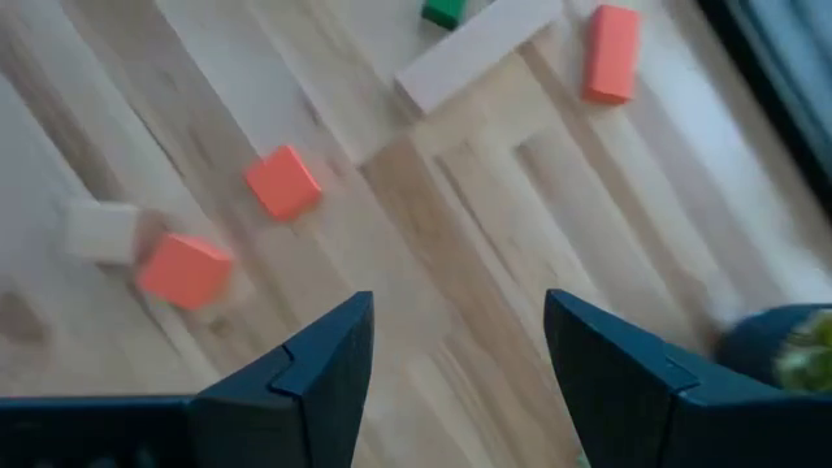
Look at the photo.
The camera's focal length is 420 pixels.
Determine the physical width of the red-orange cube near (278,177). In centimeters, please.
2.9 centimeters.
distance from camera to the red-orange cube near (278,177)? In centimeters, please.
22.3 centimeters.
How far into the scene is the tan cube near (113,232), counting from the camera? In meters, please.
0.209 meters.
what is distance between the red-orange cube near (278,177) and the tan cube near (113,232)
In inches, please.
3.3 inches.
